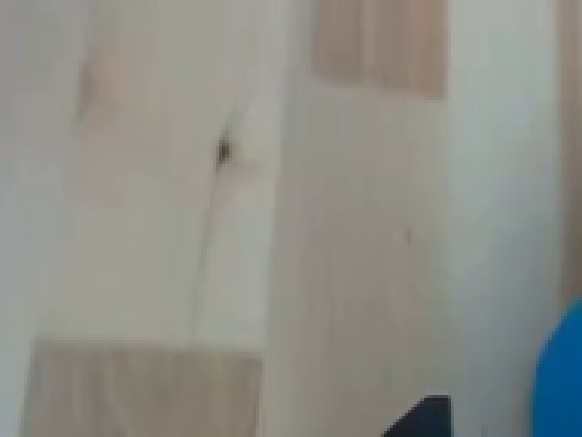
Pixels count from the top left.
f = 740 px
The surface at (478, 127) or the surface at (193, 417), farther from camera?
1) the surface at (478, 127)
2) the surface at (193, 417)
1)

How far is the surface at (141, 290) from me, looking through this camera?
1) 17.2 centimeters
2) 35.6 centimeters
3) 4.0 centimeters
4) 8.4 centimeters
1)

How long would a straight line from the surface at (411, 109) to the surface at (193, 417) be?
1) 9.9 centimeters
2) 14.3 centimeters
1)

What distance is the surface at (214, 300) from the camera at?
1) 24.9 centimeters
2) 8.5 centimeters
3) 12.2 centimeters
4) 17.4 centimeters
4)

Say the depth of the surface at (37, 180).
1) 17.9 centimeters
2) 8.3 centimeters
1)

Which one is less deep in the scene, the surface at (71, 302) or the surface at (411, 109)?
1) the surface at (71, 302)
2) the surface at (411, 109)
1)

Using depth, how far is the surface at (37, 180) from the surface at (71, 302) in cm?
2.9 centimeters

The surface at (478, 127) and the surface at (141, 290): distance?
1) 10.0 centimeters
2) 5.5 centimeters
1)

